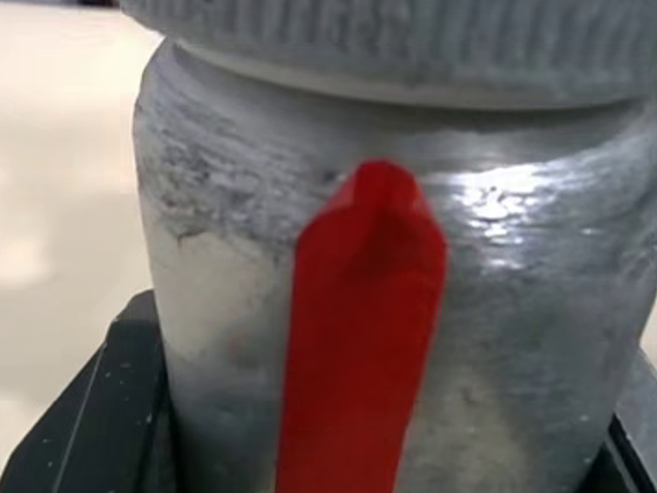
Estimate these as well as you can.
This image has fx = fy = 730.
Input: please estimate depth for pixel [117, 408]
Output: ~6.5 cm
Input: Measure the straight-line distance from the jar at [447, 421] to pixel [453, 335].
Output: ~0.7 cm
Input: How far would I have to move to get from pixel [117, 408] to pixel [552, 434] in a straight line?
Output: ~3.8 cm
Input: How much distance separates the camera from the jar at [447, 421]?
Output: ~5.6 cm
Input: Is pixel [552, 434] in excess of 3.9 cm from the lens?
Output: yes
Input: Depth of pixel [327, 80] from the viewer?
Output: ~5.1 cm
